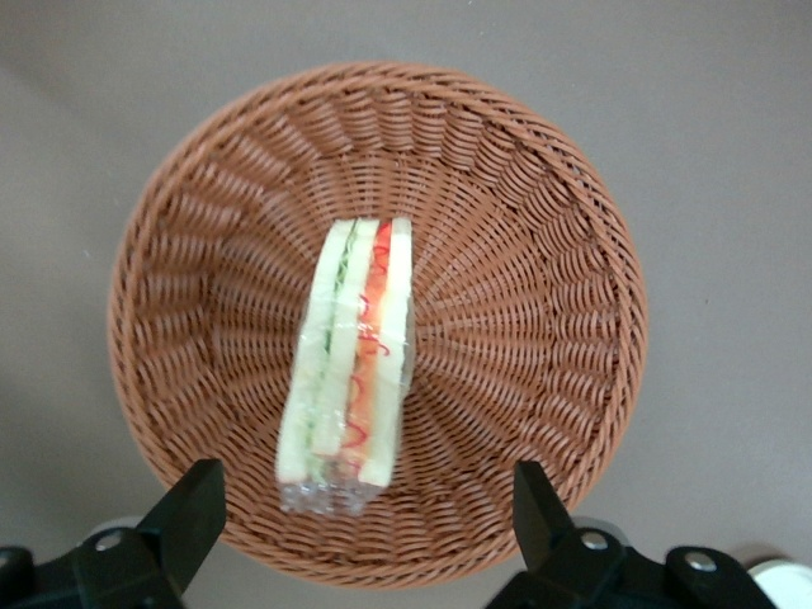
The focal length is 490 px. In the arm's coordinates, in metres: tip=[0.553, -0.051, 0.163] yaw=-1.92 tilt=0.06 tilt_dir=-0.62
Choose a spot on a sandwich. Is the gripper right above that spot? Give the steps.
Sandwich: at (350, 368)
Where the gripper would land: (379, 419)
Error right in the image ~ -0.014 m
Error up in the image ~ 0.020 m
Image right, in the arm's axes = (cos(yaw), sin(yaw)) = (cos(-1.92), sin(-1.92)) = (-0.342, -0.940)
Image up, in the arm's axes = (-sin(yaw), cos(yaw)) = (0.940, -0.342)
Move = error right * image right + error up * image up = -0.014 * (-0.342, -0.940) + 0.020 * (0.940, -0.342) = (0.024, 0.006) m
Target = tip + move = (0.553, -0.051) + (0.024, 0.006) = (0.577, -0.045) m
Length of the move = sqrt(0.024**2 + 0.006**2) = 0.025 m
Lined up (within 0.02 m)? 0.025 >= 0.02, so no
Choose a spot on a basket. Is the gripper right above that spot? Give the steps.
Basket: at (508, 253)
Where the gripper would land: (379, 419)
Error right in the image ~ 0.076 m
Error up in the image ~ 0.071 m
Image right, in the arm's axes = (cos(yaw), sin(yaw)) = (cos(-1.92), sin(-1.92)) = (-0.342, -0.940)
Image up, in the arm's axes = (-sin(yaw), cos(yaw)) = (0.940, -0.342)
Move = error right * image right + error up * image up = 0.076 * (-0.342, -0.940) + 0.071 * (0.940, -0.342) = (0.041, -0.096) m
Target = tip + move = (0.553, -0.051) + (0.041, -0.096) = (0.594, -0.147) m
Length of the move = sqrt(0.041**2 + (-0.096)**2) = 0.104 m
Lined up (within 0.02 m)? 0.104 >= 0.02, so no
